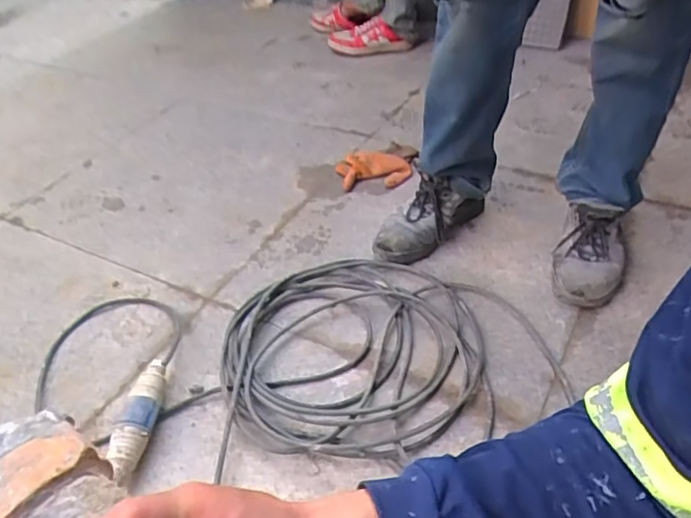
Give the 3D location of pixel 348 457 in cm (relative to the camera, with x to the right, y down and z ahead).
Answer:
(0.4, 26.9, 80.4)

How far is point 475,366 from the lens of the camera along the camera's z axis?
89.0 cm

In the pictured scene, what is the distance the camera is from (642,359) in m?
0.322

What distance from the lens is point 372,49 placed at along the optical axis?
1644 mm

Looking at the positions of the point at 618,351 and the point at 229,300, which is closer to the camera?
the point at 618,351

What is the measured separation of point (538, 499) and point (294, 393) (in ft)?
2.055

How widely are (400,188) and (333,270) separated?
0.264 metres

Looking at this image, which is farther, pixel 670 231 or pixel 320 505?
pixel 670 231

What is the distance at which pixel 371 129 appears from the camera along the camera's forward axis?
1413 millimetres

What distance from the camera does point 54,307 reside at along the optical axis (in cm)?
112.6

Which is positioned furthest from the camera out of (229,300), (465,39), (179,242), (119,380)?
(179,242)

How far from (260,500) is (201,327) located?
2.531 ft

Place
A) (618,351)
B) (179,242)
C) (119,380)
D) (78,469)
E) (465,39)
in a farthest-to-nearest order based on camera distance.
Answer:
(179,242) > (119,380) > (618,351) > (465,39) > (78,469)

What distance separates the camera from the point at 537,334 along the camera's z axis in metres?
0.933

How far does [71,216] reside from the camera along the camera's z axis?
133.7 centimetres

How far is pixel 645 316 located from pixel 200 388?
2.322ft

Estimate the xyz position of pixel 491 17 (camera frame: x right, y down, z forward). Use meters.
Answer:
(0.192, -0.318, 0.775)

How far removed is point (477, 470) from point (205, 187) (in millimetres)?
1145

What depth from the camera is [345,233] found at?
116.4cm

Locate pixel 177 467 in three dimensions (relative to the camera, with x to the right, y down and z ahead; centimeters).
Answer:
(-23.2, 28.9, 83.5)

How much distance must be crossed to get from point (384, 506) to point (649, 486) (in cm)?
14.0

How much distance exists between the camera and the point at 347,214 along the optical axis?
3.946 feet

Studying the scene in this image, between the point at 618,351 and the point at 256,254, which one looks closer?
the point at 618,351
